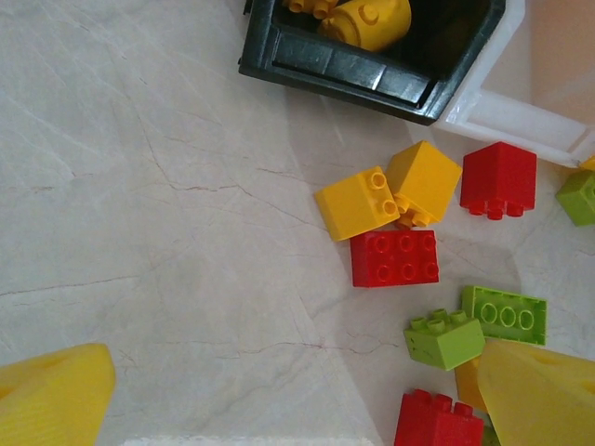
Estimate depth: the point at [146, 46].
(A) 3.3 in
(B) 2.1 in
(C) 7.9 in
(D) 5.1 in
C
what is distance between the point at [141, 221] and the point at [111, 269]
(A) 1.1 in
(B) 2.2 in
A
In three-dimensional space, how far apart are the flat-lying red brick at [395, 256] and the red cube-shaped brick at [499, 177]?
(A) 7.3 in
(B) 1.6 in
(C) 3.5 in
C
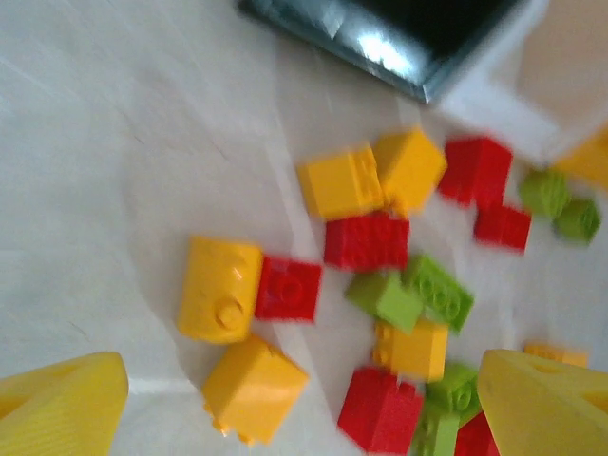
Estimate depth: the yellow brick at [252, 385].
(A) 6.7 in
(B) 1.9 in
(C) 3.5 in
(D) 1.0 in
A
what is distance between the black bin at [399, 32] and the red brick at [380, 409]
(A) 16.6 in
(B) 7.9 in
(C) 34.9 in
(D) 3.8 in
B
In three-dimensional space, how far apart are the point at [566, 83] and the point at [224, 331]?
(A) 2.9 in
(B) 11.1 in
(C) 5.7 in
B
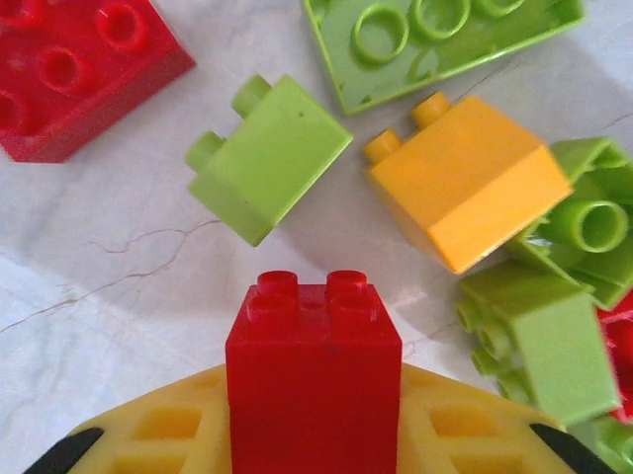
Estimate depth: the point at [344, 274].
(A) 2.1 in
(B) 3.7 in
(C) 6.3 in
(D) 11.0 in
B
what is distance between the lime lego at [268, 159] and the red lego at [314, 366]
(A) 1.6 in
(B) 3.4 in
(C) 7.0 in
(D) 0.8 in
A
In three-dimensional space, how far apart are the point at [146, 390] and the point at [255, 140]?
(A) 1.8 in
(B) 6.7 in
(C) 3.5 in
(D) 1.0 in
C
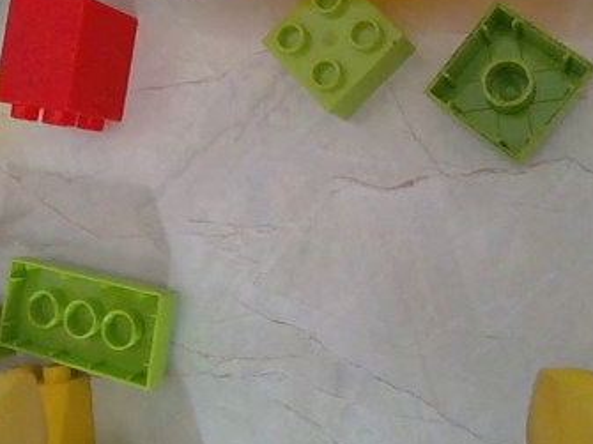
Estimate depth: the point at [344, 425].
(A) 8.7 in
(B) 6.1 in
A
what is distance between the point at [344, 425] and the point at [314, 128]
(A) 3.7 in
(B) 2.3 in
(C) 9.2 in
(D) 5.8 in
A
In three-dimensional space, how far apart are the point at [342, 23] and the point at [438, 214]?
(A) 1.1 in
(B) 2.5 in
B
